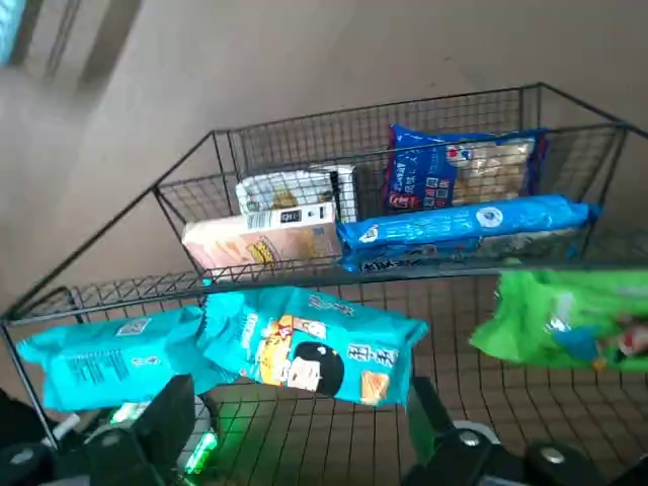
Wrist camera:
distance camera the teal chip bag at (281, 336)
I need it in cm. About 20.4 centimetres.
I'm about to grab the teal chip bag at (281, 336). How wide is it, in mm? About 51 millimetres.
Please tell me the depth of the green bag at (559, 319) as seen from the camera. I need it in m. About 0.175 metres.
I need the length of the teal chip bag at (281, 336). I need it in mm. About 114 millimetres.
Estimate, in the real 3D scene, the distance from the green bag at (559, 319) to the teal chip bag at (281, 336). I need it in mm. About 132 millimetres.
